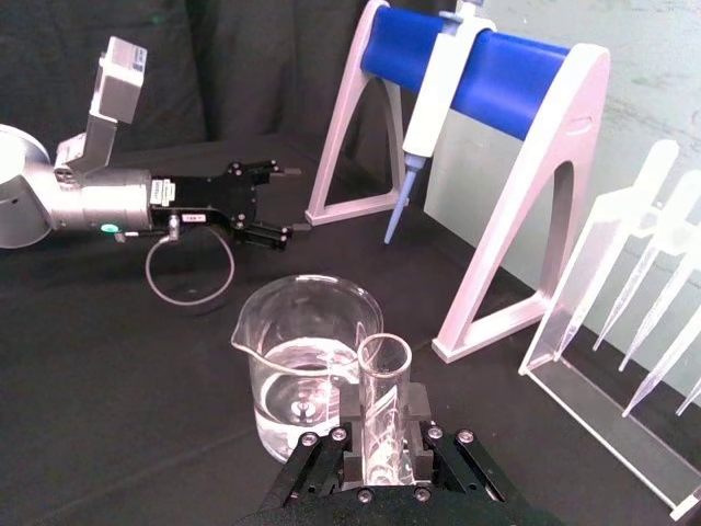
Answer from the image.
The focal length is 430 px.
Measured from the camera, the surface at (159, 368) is 385 millimeters away.
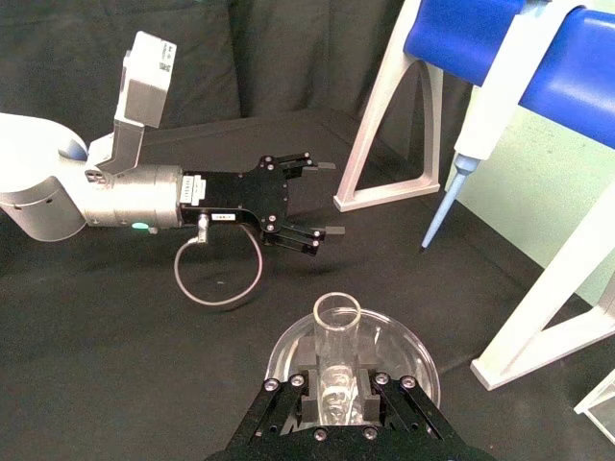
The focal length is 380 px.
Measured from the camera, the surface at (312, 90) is 780 millimeters away.
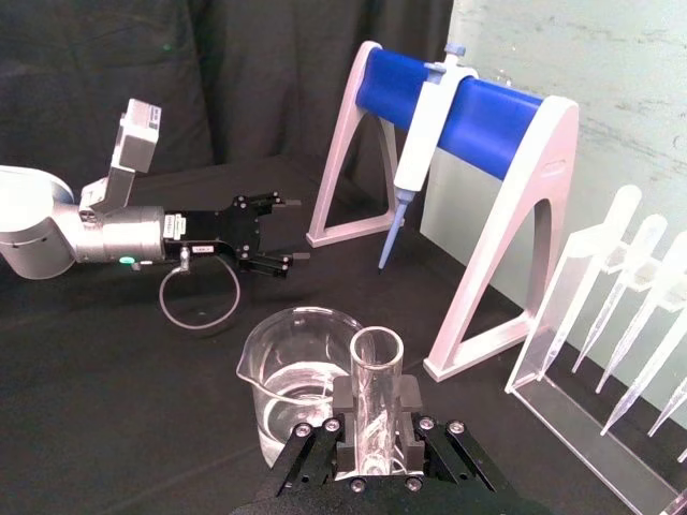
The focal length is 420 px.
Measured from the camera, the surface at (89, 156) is 736 millimeters away.
